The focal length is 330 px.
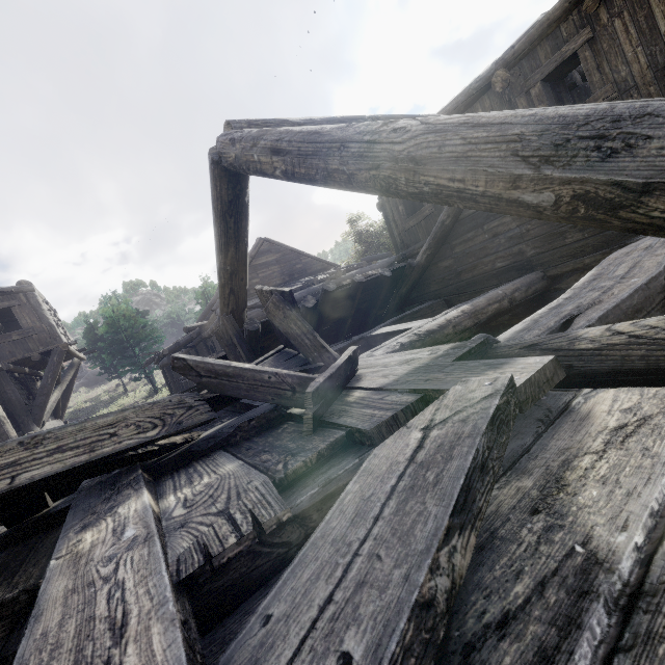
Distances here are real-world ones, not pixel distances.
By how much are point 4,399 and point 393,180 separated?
1685 cm

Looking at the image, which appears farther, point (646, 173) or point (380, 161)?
point (380, 161)

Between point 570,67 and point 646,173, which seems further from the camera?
point 570,67

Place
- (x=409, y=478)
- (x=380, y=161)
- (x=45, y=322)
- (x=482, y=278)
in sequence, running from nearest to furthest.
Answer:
(x=409, y=478) < (x=380, y=161) < (x=482, y=278) < (x=45, y=322)

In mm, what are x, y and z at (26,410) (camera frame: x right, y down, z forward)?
(-11806, 3027, 12828)

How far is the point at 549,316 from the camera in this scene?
2475mm

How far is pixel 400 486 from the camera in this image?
3.03 ft

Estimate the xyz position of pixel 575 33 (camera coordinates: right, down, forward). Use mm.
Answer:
(4697, -5784, 6438)

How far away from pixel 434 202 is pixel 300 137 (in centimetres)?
127

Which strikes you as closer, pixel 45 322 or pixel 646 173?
pixel 646 173

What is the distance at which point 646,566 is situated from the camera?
69cm

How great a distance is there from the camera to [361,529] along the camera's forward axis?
0.87m

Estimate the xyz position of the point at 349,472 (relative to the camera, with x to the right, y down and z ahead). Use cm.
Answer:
(7, 56, 133)

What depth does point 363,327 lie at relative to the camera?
354 inches

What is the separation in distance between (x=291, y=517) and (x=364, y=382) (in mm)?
1091

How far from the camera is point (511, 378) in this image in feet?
3.70

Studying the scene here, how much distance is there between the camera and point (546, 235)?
5633 mm

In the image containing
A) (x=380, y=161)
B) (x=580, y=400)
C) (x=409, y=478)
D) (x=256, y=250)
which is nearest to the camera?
(x=409, y=478)

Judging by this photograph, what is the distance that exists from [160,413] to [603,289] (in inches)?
129

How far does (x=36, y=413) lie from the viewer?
511 inches

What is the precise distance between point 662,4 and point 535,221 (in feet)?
13.3

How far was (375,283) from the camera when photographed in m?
7.82

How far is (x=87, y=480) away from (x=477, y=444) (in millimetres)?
2506
